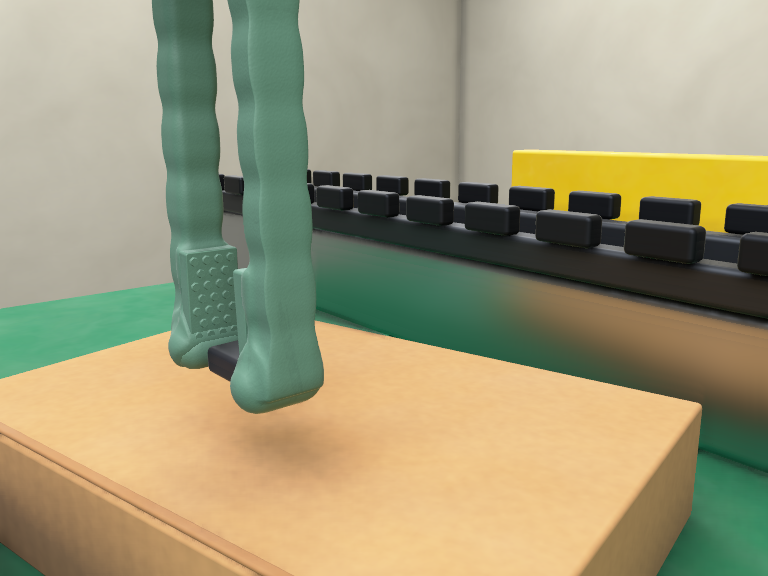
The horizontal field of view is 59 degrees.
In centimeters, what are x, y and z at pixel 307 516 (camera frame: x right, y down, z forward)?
(-2.2, 6.5, 19.5)

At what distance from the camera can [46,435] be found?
0.248 meters

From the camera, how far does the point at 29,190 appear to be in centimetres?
175.1

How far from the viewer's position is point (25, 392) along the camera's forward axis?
289mm

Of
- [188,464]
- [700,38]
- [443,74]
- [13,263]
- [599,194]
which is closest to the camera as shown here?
[188,464]

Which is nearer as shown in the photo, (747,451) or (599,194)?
(747,451)

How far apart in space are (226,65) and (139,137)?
1.125ft

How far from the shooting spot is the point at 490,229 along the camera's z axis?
1.320 feet

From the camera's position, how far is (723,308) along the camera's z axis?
0.308 m

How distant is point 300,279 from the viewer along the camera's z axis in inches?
7.31

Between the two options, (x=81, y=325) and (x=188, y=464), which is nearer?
(x=188, y=464)

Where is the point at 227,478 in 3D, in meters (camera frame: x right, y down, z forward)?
(-0.050, 0.060, 0.217)

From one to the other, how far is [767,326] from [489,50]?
2.352 m

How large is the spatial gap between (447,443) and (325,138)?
2.124 metres

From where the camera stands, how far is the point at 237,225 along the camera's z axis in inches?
27.10

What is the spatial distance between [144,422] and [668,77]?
80.64 inches

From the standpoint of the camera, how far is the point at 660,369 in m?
0.344

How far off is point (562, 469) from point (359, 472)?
6.5 cm

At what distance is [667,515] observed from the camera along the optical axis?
0.244m

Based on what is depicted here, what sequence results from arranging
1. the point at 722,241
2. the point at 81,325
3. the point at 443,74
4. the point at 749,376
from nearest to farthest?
the point at 749,376 < the point at 722,241 < the point at 81,325 < the point at 443,74

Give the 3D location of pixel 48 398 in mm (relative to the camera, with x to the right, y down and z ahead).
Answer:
(-138, 46, 282)

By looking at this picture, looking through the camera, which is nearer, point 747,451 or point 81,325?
point 747,451

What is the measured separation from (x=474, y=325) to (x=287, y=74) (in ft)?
0.961
